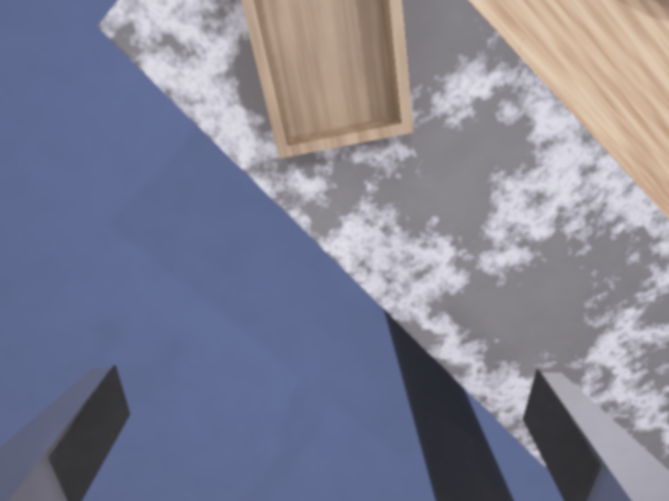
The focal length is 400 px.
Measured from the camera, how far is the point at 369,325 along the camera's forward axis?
143.3cm

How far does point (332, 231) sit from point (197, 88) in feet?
0.437

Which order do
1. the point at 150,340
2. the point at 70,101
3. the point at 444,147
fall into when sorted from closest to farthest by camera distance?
the point at 444,147
the point at 70,101
the point at 150,340

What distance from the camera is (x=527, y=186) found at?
0.291 metres

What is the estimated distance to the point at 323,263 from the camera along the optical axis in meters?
1.309

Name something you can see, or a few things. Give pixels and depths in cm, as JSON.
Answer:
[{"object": "tray", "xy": [326, 44], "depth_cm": 23.9}]

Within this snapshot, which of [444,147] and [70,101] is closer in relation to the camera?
[444,147]

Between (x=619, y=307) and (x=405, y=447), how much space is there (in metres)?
1.603

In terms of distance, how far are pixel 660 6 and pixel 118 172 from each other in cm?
121.6

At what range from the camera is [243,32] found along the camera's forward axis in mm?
236

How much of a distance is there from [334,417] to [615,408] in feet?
4.483

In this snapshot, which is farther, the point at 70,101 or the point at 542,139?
the point at 70,101

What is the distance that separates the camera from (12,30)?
0.962 metres

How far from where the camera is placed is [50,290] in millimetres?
1304

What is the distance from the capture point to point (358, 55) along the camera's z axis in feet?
0.795

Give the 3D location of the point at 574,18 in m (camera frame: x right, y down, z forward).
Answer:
(0.145, -0.140, 0.243)

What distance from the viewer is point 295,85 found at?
0.248 metres

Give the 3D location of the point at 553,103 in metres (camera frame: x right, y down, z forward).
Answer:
(0.144, -0.097, 0.265)
